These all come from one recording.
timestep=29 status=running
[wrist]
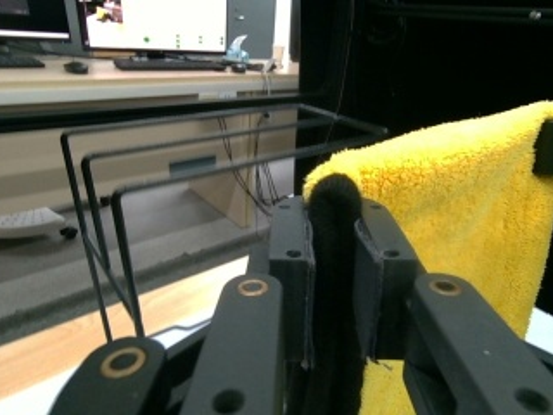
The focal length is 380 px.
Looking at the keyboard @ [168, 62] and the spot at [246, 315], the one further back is the keyboard @ [168, 62].
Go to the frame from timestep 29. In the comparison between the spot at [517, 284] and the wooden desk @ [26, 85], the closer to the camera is the spot at [517, 284].
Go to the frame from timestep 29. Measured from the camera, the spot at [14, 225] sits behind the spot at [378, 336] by 1516 mm.
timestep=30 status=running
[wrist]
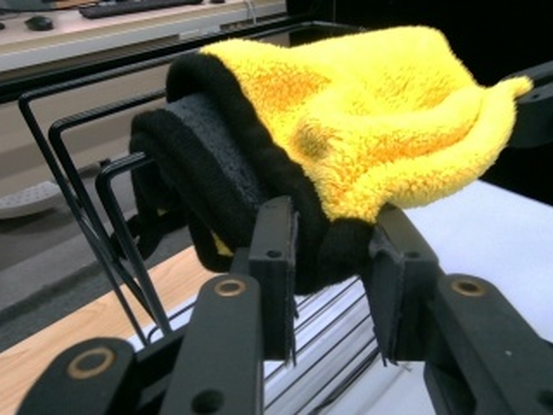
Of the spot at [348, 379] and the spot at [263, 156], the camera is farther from the spot at [348, 379].
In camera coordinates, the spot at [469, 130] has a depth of 133 mm.
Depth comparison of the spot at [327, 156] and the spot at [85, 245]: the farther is the spot at [85, 245].
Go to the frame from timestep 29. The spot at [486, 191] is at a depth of 152 mm.
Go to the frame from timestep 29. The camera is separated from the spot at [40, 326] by 1249 mm.
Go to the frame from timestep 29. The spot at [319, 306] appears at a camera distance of 87 mm.
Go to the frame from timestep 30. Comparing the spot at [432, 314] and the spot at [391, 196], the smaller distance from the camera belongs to the spot at [432, 314].
